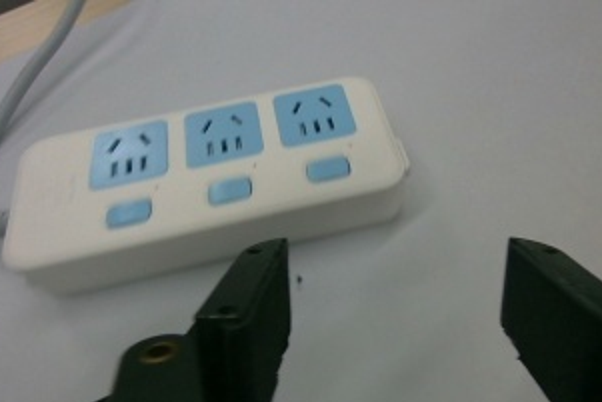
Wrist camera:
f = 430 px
(1) Along whichever side is longest, how long is the power strip?
(1) 17 cm (2) 4 cm (3) 10 cm (4) 6 cm
Solution: (1) 17 cm
